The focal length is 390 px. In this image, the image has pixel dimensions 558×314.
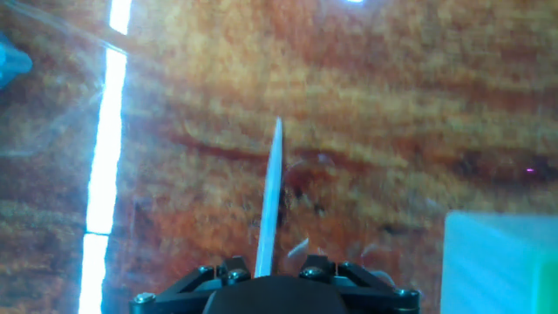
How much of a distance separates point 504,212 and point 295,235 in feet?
0.487

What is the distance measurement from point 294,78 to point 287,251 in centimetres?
12.7

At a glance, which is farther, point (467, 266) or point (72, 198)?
point (72, 198)

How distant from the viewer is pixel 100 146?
0.297 m

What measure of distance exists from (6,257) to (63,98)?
130mm

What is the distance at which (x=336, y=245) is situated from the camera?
0.941ft

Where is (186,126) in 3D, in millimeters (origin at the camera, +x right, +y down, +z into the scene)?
(-71, -20, 293)

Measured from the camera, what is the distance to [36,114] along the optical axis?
300 mm

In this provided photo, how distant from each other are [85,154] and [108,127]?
2.7cm

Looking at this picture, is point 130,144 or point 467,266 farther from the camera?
point 130,144

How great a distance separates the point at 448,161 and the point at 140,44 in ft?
0.789

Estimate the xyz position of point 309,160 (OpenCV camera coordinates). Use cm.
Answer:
(2.0, 0.6, 28.8)

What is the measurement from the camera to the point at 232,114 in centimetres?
29.1

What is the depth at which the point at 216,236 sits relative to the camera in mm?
292

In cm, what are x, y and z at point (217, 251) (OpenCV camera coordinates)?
(-4.7, 7.3, 29.2)

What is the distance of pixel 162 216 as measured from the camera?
0.966 feet

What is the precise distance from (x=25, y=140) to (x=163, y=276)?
5.79 inches

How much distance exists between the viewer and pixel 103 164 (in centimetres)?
29.7

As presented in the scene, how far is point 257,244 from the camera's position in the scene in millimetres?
290

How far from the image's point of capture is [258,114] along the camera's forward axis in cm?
29.0
